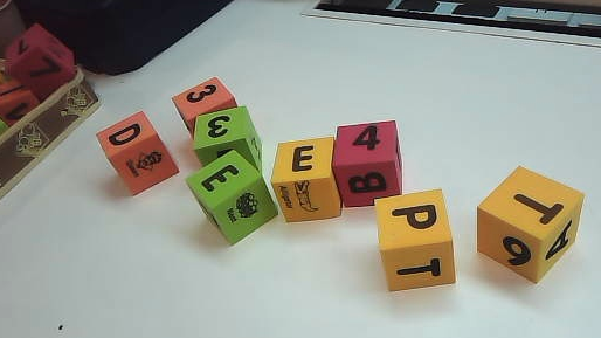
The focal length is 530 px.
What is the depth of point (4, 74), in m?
0.644
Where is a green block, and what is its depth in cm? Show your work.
Pixel: (229, 187)
Endpoints: (212, 162), (255, 228)
Size in the image = √((255 − 212)² + (228 − 162)²) = 79 px
Real size ≈ 6.8 cm
Distance from the camera = focal length × real size / size in the image = 530 × 6.8 / 79 = 45.6 cm
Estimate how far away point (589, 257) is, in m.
0.385
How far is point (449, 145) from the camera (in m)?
0.490
